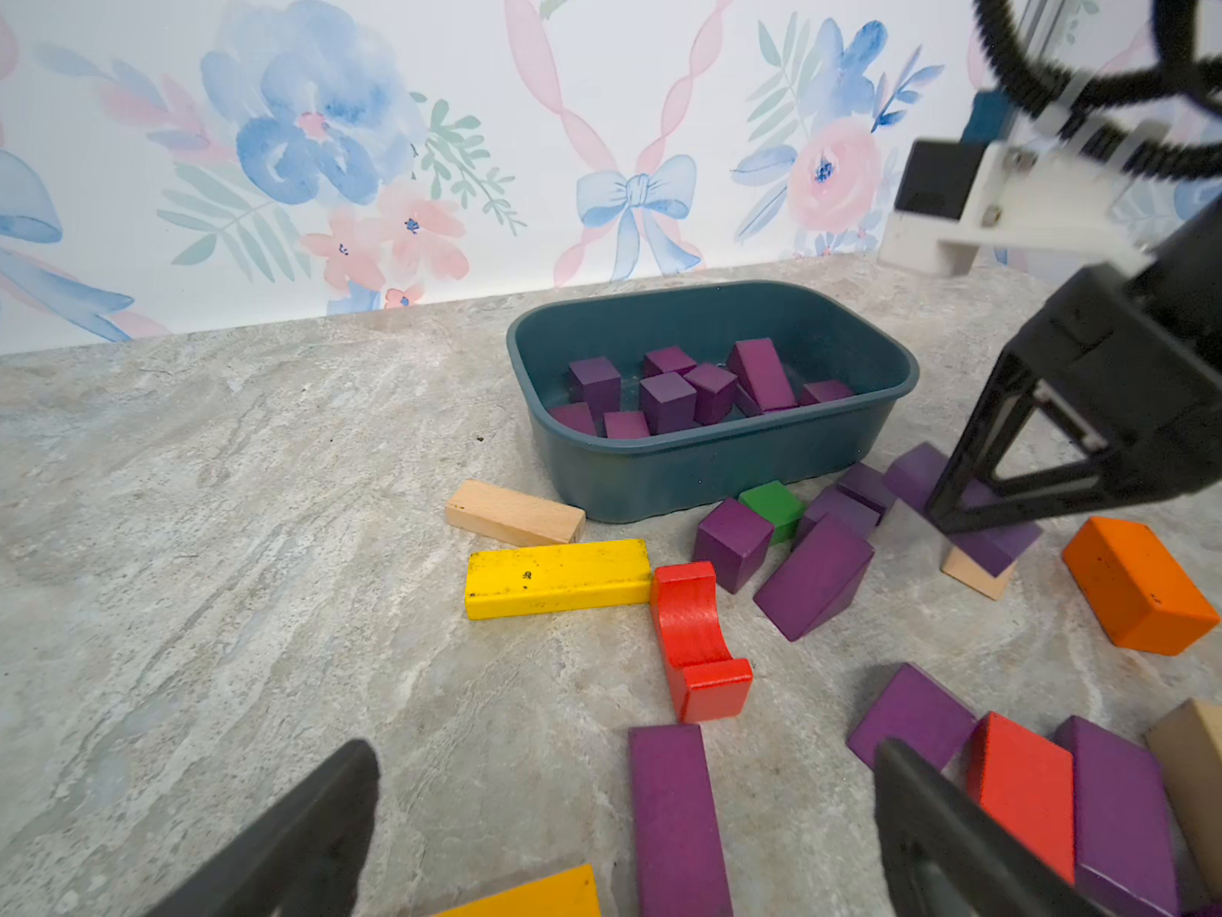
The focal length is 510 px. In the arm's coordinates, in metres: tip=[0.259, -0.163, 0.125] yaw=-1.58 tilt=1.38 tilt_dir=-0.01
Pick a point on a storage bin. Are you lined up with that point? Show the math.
Storage bin: pixel (705, 477)
Going straight down, the gripper lands: below the image
Error right in the image ≈ 0.045 m
Error up in the image ≈ 0.176 m
Image right, in the arm's axes = (cos(yaw), sin(yaw)) = (cos(-1.58), sin(-1.58)) = (-0.009, -1.000)
Image up, in the arm's axes = (-sin(yaw), cos(yaw)) = (1.000, -0.009)
Move = error right * image right + error up * image up = 0.045 * (-0.009, -1.000) + 0.176 * (1.000, -0.009) = (0.176, -0.047) m
Goal = tip + move = (0.259, -0.163) + (0.176, -0.047) = (0.435, -0.210) m
Length of the move = sqrt(0.176^2 + (-0.047)^2) = 0.182 m
Lined up (within 0.02 m)? 0.182 >= 0.02, so no
